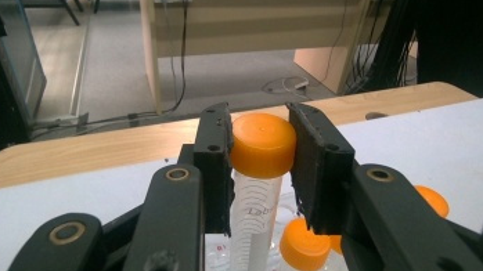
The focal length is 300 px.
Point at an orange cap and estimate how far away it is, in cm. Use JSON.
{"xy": [305, 246], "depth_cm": 12.6}
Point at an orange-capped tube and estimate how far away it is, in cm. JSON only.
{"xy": [263, 148], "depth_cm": 9.5}
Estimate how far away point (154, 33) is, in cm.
141.1
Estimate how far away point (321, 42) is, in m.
1.698
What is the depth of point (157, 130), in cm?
42.5
